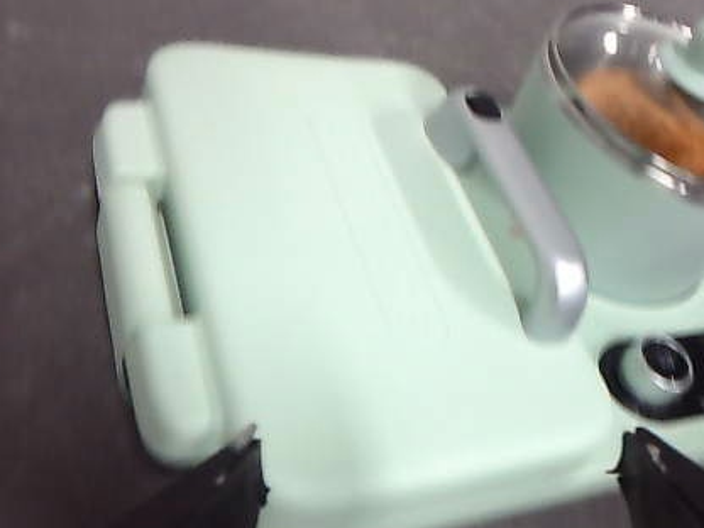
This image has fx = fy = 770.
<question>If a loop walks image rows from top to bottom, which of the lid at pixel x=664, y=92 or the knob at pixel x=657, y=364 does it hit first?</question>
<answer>the lid</answer>
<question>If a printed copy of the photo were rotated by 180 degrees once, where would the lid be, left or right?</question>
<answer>left</answer>
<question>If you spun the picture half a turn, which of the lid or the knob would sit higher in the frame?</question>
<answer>the knob</answer>
